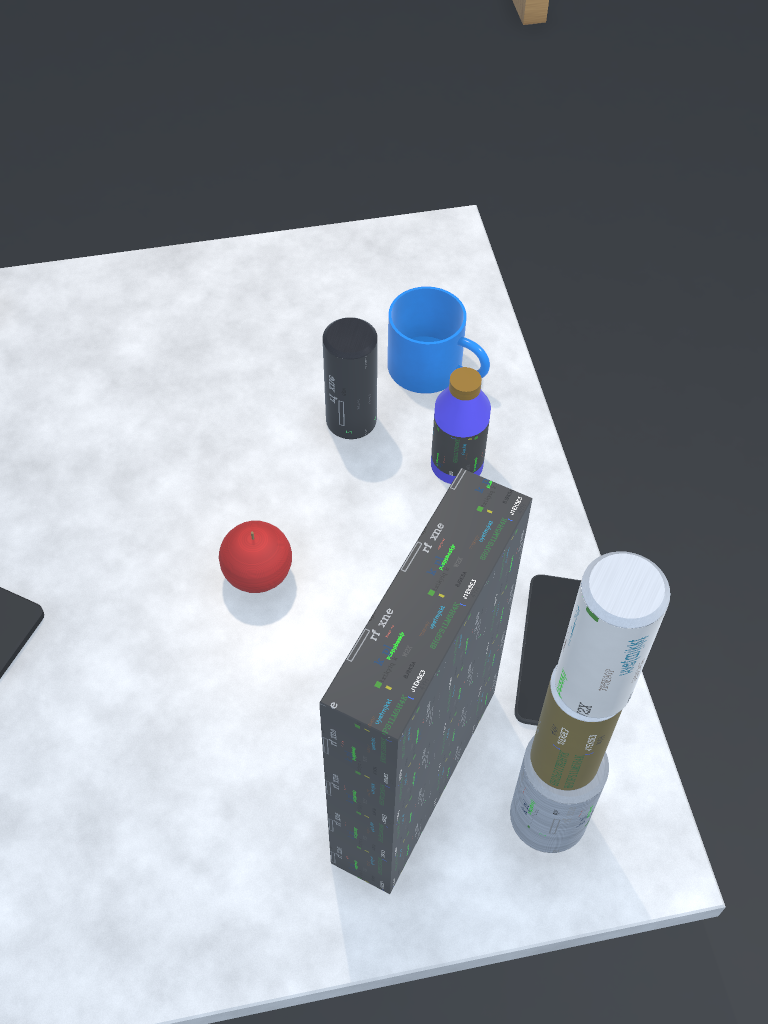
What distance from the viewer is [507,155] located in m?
2.53

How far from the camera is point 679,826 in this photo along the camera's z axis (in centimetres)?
105.9

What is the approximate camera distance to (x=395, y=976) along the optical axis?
989 mm

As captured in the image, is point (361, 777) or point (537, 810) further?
point (537, 810)

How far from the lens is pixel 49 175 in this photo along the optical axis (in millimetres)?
2476

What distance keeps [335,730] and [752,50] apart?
2.40 metres

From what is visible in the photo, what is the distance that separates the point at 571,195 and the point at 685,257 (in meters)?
0.27

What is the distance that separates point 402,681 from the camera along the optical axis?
0.79m

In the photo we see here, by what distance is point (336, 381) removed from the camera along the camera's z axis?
47.62 inches

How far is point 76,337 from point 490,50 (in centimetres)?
168.6

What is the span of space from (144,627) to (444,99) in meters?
1.80

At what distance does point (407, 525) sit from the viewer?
1227 millimetres

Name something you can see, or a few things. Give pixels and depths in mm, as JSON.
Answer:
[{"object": "bottle", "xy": [460, 426], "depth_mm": 1178}, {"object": "can", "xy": [610, 633], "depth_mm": 736}]

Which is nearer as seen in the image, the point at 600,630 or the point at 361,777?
the point at 600,630

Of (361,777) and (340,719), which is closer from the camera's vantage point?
(340,719)

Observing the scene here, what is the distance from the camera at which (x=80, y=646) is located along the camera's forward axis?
1.15 meters

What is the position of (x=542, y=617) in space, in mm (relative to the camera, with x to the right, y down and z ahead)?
(148, 99, 1161)

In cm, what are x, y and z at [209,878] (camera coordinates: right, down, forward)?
(-14.5, 30.4, 102.9)
